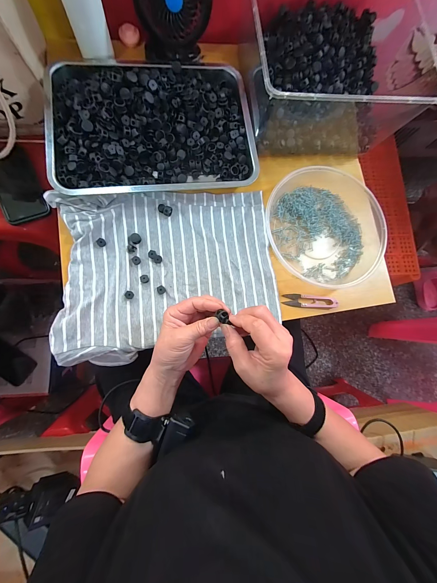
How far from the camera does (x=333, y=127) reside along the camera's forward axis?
1.505ft

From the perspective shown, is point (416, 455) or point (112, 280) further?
point (416, 455)

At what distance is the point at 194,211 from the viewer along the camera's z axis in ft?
1.421

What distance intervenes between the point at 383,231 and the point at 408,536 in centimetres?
42.4

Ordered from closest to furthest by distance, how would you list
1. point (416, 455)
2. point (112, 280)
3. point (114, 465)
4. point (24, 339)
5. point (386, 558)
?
point (386, 558), point (114, 465), point (112, 280), point (416, 455), point (24, 339)

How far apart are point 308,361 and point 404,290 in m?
0.579

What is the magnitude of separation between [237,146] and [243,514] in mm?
517

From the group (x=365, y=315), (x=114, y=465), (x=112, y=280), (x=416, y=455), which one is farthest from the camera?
(x=365, y=315)

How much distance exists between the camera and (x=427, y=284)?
3.408ft

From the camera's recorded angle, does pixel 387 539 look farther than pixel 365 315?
No

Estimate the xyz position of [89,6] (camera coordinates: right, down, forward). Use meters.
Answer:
(-0.202, -0.446, 0.373)

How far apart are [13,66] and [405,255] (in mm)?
1024

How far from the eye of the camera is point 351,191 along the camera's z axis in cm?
46.4

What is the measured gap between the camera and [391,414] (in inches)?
24.73

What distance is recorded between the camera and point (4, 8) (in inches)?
13.04

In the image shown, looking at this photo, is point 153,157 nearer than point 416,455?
Yes

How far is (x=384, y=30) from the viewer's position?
52.4 cm

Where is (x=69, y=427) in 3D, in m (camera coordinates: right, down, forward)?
(-0.381, 0.348, 0.611)

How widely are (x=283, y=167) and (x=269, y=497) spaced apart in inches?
20.59

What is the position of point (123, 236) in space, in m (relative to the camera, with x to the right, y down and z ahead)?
(-0.163, -0.094, 0.410)

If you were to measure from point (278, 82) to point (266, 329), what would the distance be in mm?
472

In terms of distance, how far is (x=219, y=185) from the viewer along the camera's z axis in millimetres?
412

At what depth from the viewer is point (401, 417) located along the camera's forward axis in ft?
1.982
